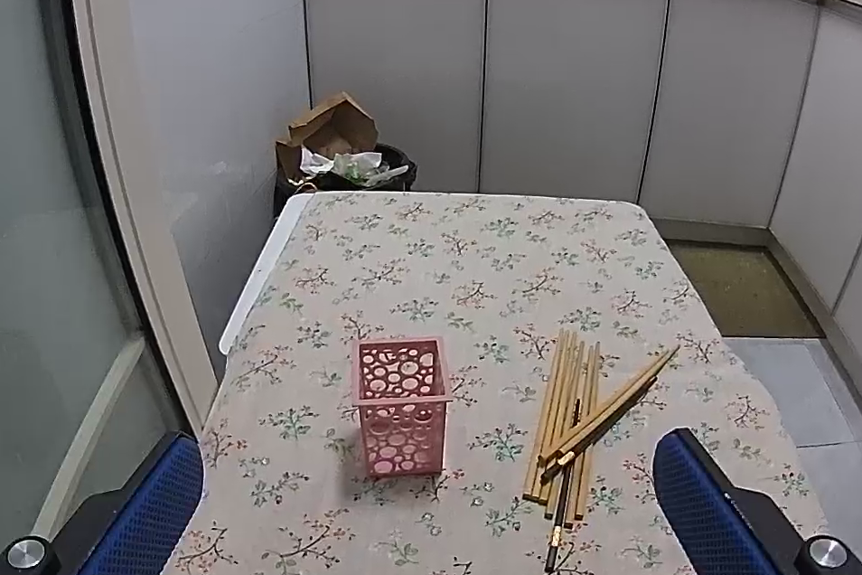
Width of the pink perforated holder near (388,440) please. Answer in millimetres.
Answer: 69 millimetres
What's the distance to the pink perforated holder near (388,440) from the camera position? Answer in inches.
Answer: 17.6 inches
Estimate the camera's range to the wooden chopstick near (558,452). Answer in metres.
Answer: 0.482 metres
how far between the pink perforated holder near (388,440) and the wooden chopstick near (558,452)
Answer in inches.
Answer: 6.2 inches
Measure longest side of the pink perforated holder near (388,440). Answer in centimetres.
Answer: 12.0 centimetres
